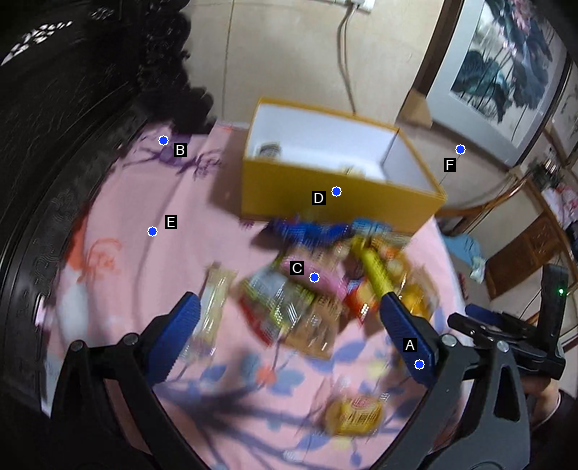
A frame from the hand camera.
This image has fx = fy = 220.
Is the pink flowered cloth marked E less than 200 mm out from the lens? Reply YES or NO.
NO.

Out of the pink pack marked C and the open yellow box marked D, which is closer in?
pink pack

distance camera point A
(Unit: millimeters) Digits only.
64

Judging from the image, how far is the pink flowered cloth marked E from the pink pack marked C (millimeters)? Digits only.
255

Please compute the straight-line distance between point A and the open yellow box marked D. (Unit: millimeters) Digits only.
251

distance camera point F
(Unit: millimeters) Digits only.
576

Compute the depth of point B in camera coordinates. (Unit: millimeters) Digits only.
435

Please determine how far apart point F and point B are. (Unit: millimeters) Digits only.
919

